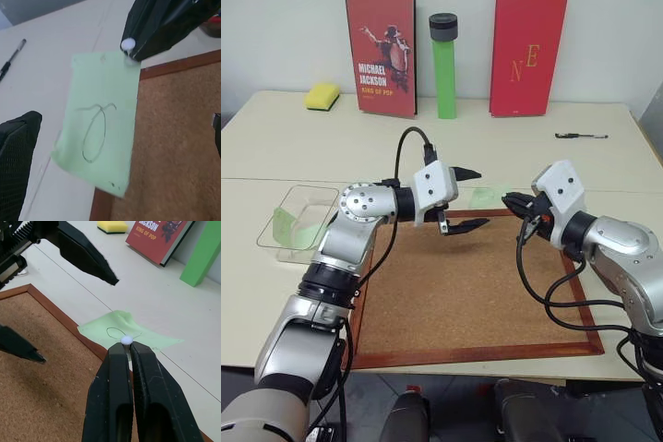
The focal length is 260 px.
The spot at pixel [22, 188] is how far from the camera? Answer in a sentence. The distance from the camera to the spot at pixel [22, 188] is 8.3 cm.
The spot at pixel [164, 13] and the spot at pixel [170, 19]: distance? Answer in a sentence. The vector from the spot at pixel [164, 13] to the spot at pixel [170, 19] has a length of 0.4 cm.
Please tell me the depth of the green note at pixel [99, 122] as seen from the camera. Answer in a sentence. The image puts the green note at pixel [99, 122] at a depth of 13.7 cm.
Relative to the camera, is the spot at pixel [183, 2] nearer than the spot at pixel [143, 183]? Yes
How far off is the spot at pixel [90, 4] from whoever took this picture? Answer in a sentence. From the lens, the spot at pixel [90, 4] is about 55.5 cm away.
How far is the spot at pixel [143, 183] to the green note at pixel [99, 122]? Answer in a sentence. The distance from the spot at pixel [143, 183] to the green note at pixel [99, 122] is 9.6 cm.
